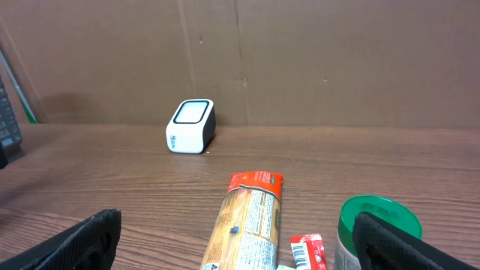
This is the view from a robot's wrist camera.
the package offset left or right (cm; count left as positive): -1.6
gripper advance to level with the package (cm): 15.4
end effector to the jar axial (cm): 9.9
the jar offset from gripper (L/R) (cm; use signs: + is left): -14.4
